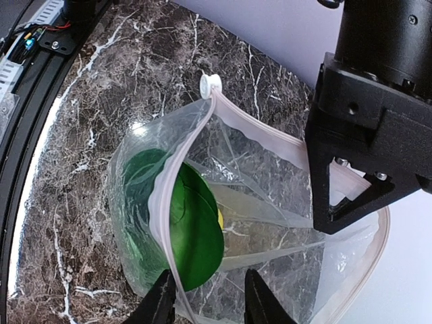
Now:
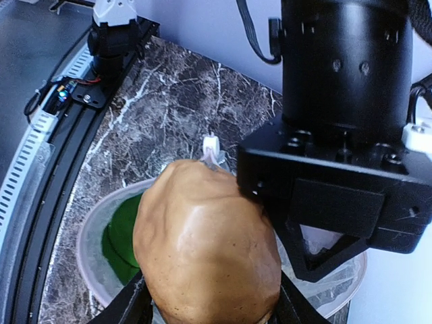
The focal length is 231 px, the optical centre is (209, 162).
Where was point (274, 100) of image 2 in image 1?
[252, 55]
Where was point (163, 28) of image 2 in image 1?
out of view
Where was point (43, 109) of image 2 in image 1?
[8, 58]
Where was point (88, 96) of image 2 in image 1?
[56, 43]
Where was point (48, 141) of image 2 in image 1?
[12, 91]
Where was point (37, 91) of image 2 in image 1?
[2, 40]
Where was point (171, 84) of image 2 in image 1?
[145, 31]
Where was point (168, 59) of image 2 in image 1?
[143, 7]
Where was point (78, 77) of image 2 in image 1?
[47, 24]
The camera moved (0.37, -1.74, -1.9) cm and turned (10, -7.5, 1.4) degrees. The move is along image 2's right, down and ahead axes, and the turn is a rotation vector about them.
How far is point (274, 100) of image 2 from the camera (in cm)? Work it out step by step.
In image 1: (252, 55)
Lens distortion: too large to triangulate
Estimated depth ~ 59.9 cm
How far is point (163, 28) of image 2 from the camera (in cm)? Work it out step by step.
In image 1: out of view, so can't triangulate
Estimated depth ~ 55.6 cm
